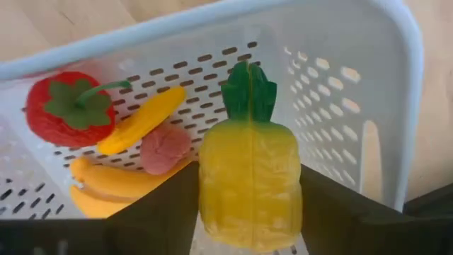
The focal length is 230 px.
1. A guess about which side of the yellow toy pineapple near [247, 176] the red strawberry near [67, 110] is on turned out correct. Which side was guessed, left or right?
left
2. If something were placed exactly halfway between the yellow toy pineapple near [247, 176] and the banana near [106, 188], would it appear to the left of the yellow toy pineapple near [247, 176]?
yes
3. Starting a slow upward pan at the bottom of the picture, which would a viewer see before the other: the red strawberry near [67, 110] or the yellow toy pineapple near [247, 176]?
the yellow toy pineapple
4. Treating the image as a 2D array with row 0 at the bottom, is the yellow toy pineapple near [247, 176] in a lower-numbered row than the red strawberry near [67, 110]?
yes
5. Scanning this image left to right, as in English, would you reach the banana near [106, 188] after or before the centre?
before
